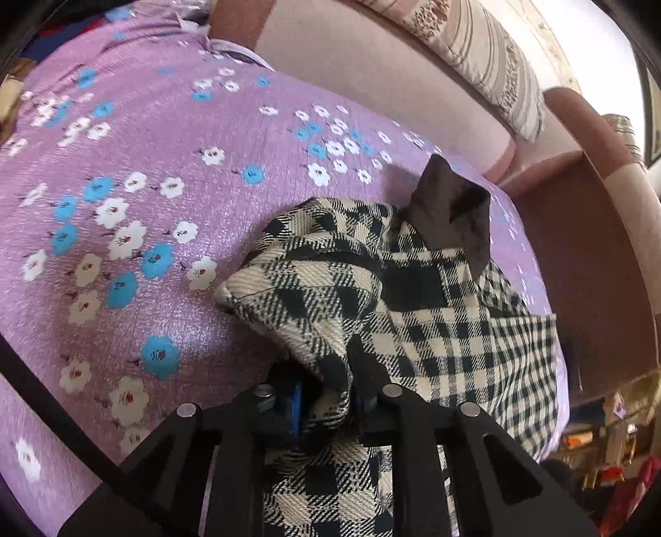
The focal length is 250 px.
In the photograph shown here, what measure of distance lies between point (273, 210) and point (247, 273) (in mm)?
92

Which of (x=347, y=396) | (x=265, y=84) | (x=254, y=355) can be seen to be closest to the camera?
(x=347, y=396)

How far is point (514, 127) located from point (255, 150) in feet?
2.072

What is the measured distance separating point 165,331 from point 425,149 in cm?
45.0

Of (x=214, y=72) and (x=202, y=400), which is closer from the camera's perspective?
(x=202, y=400)

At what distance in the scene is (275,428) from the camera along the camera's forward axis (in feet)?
0.206

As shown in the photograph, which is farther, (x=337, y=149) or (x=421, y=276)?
(x=337, y=149)

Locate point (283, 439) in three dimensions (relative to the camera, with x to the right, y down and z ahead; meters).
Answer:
(-0.013, 0.048, 0.062)

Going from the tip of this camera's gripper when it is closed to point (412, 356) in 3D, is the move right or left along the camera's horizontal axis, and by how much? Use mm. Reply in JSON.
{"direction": "right", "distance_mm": 54}

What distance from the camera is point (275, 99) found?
238 millimetres

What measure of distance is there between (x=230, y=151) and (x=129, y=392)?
0.602 ft

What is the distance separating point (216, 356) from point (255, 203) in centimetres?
10.7

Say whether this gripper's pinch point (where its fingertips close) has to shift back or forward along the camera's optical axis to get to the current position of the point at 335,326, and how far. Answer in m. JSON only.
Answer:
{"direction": "back", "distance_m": 0.032}

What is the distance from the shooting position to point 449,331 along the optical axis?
0.174 m

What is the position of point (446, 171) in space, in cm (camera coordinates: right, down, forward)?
(12.2, -10.7, 22.7)

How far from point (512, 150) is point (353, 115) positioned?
0.528 meters

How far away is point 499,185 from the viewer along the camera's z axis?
614 millimetres

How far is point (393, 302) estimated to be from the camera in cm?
17.1

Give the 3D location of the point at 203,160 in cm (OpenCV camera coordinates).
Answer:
(-9.4, -8.6, 16.1)

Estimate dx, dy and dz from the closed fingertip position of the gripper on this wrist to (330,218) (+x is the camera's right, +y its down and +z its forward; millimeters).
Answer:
(1, -72, 32)

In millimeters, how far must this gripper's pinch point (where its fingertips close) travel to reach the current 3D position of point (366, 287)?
35

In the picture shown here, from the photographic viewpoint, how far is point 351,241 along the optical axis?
0.525 feet

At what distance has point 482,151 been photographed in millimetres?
483

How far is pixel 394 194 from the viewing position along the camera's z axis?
264mm

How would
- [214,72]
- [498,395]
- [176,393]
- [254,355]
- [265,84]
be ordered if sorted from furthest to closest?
[265,84]
[214,72]
[498,395]
[254,355]
[176,393]

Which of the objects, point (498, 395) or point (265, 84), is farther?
point (265, 84)

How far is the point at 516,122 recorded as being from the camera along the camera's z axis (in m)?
0.404
